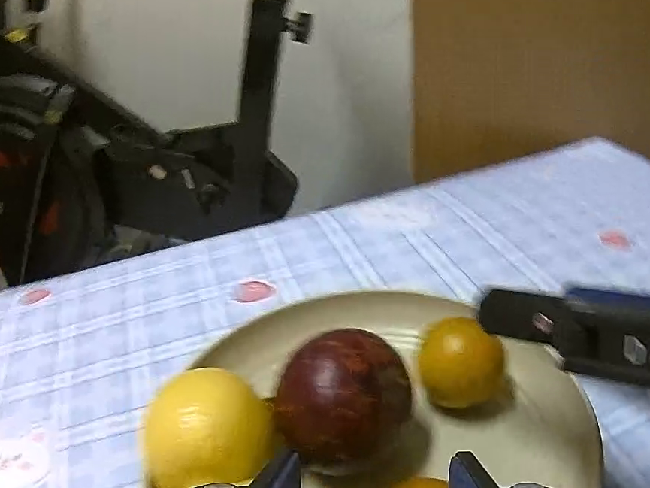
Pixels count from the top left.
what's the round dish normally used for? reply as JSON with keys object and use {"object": "plate", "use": "holding or serving food"}
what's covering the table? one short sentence The table has a light blue and white plaid cloth on it with some pinkish-red spots.
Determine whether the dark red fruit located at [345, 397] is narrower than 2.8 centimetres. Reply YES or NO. NO
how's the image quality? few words soft and a bit blurry, low detail
